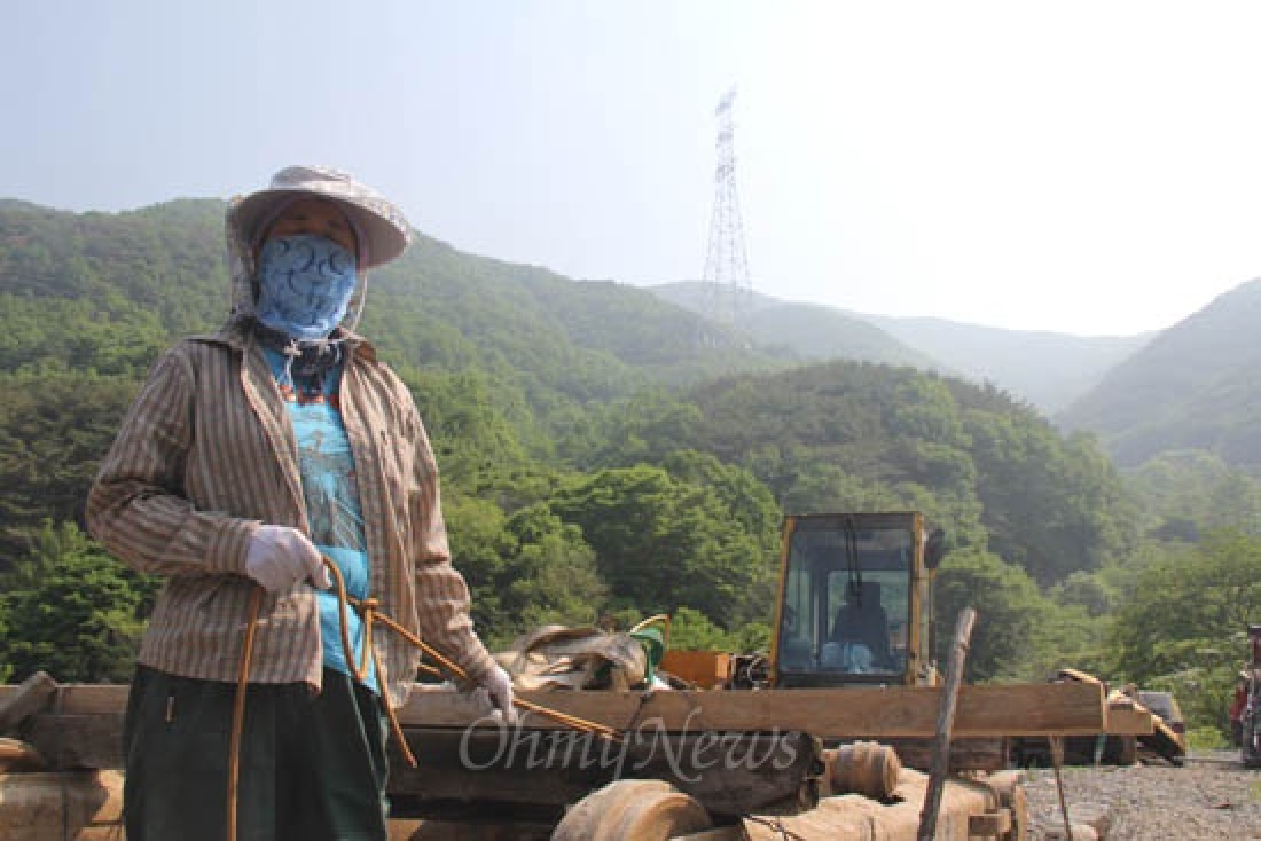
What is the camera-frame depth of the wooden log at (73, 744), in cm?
375.2
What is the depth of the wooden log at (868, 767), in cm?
412.9
